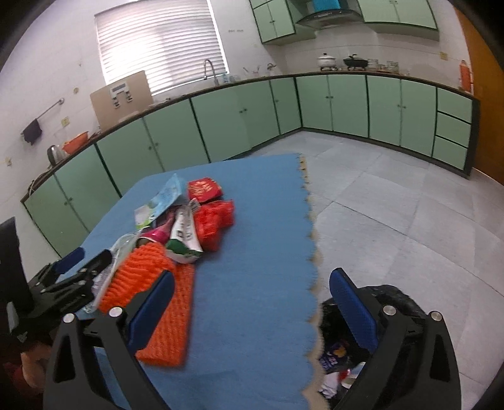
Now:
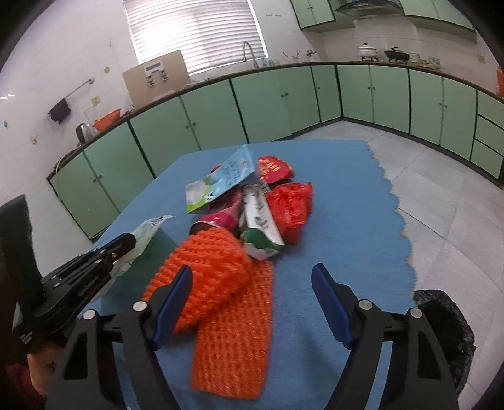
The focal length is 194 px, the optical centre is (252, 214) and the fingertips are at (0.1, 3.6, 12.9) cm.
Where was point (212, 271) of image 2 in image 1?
[148, 274]
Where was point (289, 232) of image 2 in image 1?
[207, 241]
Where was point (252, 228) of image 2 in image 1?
[172, 239]
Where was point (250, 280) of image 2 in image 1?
[174, 279]
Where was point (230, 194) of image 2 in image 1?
[166, 214]
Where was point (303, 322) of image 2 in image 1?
[216, 312]
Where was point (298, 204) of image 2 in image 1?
[211, 219]
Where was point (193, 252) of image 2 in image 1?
[136, 261]
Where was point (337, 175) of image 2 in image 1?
[261, 190]
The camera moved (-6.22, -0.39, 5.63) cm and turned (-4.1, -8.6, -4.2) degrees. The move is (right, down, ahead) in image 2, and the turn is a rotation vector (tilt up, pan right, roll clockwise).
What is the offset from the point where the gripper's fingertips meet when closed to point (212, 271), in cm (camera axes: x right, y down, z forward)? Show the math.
In image 1: (148, 274)
Lens distortion: too large to triangulate
Depth by eye ≈ 14.6 cm
Right of the camera ≈ -3.1 cm
Down from the camera ≈ 4.5 cm
From the fingertips = (right, down, depth) − fingertips = (-3.1, 4.5, 14.6) − (0.1, 3.6, 12.9) = (-3.2, 0.9, 1.7) cm
Would the fingertips close on that exact spot? maybe
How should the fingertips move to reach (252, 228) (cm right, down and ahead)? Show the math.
In image 1: (172, 239)
Lens distortion: too large to triangulate
Depth by eye ≈ 17.6 cm
Right of the camera = (x − centre x) × depth / focal length = (252 − 252) × 17.6 / 194 = 0.0 cm
Down from the camera = (y − centre y) × depth / focal length = (228 − 214) × 17.6 / 194 = 1.3 cm
From the fingertips = (right, down, depth) − fingertips = (0.0, 1.3, 17.6) − (0.1, 3.6, 12.9) = (-0.1, -2.3, 4.7) cm
Would the fingertips close on that exact spot? no
